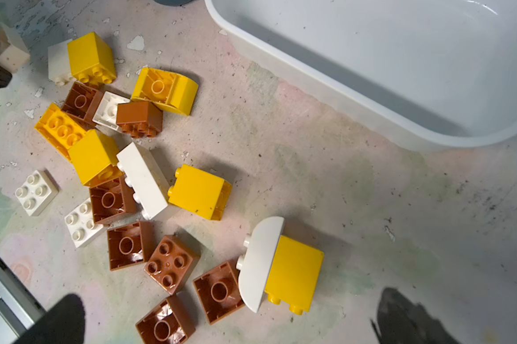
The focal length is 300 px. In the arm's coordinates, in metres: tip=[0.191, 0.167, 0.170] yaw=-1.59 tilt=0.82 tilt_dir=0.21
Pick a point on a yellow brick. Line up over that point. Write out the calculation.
Yellow brick: at (296, 262)
Spot straight below the gripper: (264, 271)
Offset right in the picture ≈ 0.022 m
Offset up in the picture ≈ 0.005 m
Picture right, in the arm's axes = (cos(yaw), sin(yaw)) = (cos(-1.59), sin(-1.59)) = (-0.019, -1.000)
Picture up, in the arm's axes = (-sin(yaw), cos(yaw)) = (1.000, -0.019)
Move = offset right × picture right + offset up × picture up = 0.022 × (-0.019, -1.000) + 0.005 × (1.000, -0.019) = (0.005, -0.022) m
Goal = tip + move = (0.191, 0.167) + (0.005, -0.022) = (0.196, 0.145) m
Distance to move = √(0.005² + (-0.022)²) = 0.023 m
Lined up before the move (within 0.02 m)? 0.023 ≥ 0.02, so no
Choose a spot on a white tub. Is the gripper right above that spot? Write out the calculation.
White tub: at (414, 5)
Spot straight below the gripper: (264, 271)
Offset right in the picture ≈ 0.141 m
Offset up in the picture ≈ 0.206 m
Picture right, in the arm's axes = (cos(yaw), sin(yaw)) = (cos(-1.59), sin(-1.59)) = (-0.019, -1.000)
Picture up, in the arm's axes = (-sin(yaw), cos(yaw)) = (1.000, -0.019)
Move = offset right × picture right + offset up × picture up = 0.141 × (-0.019, -1.000) + 0.206 × (1.000, -0.019) = (0.203, -0.145) m
Goal = tip + move = (0.191, 0.167) + (0.203, -0.145) = (0.394, 0.022) m
Distance to move = √(0.203² + (-0.145)²) = 0.249 m
Lined up (within 0.02 m)? 0.249 ≥ 0.02, so no
